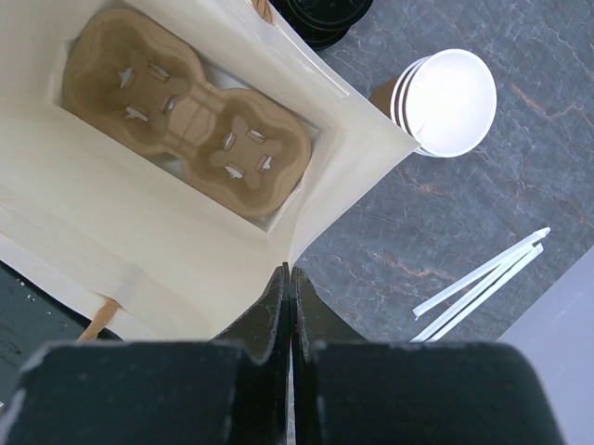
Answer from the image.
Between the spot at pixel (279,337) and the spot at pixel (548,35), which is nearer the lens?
The spot at pixel (279,337)
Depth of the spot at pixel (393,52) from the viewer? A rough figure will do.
16 inches
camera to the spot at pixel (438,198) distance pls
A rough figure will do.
18 inches
